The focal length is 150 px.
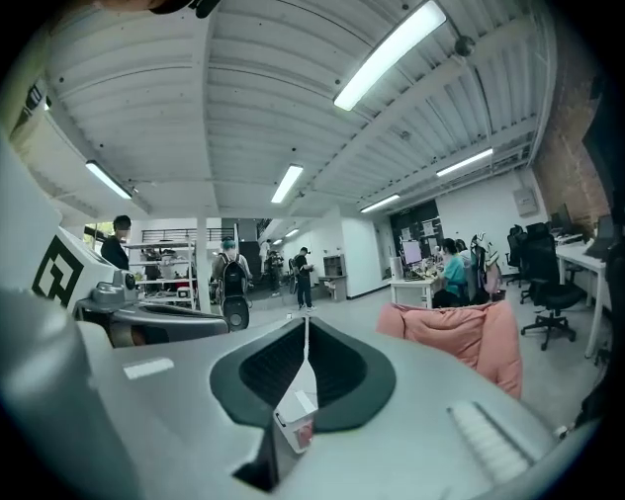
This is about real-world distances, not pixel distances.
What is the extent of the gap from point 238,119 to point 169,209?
329.9 centimetres

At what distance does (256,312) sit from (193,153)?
3601 mm

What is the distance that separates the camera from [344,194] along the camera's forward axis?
151.09 inches

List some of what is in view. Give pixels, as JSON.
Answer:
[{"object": "seat", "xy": [460, 329]}, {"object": "book", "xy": [295, 406]}]

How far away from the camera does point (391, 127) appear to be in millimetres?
1664

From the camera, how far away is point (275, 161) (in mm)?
2255

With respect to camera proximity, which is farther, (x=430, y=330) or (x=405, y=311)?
(x=405, y=311)

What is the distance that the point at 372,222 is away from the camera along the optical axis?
4895 millimetres

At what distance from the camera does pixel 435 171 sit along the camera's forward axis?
8.075ft

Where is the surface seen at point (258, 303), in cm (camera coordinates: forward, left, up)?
(377.5, 143.0, -144.8)

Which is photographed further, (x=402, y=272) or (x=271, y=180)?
(x=271, y=180)

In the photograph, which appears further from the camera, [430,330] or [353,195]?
[353,195]

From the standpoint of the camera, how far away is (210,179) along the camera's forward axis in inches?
83.18

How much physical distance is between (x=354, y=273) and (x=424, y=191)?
9.782ft

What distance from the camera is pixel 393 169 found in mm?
2761

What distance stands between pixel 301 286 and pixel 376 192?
3210mm

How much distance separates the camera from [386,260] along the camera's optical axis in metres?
5.076

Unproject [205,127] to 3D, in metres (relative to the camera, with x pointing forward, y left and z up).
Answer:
(1.207, 1.240, 1.414)
